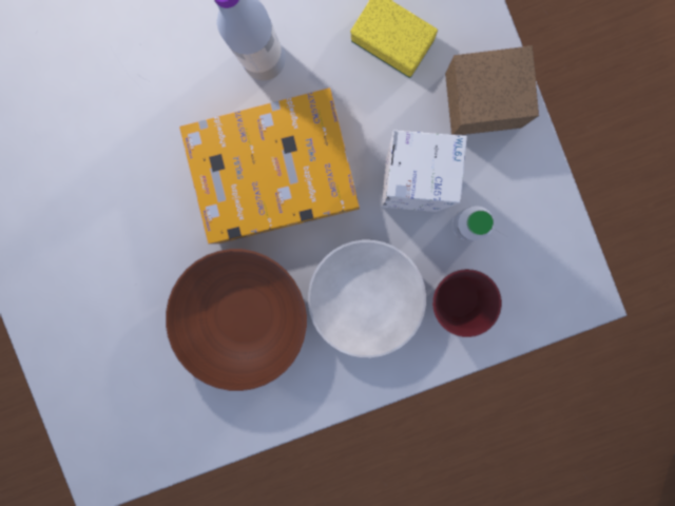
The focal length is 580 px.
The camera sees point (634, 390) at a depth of 158 cm.
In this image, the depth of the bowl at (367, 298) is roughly 80 cm.
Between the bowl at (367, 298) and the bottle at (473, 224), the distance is 19 cm.
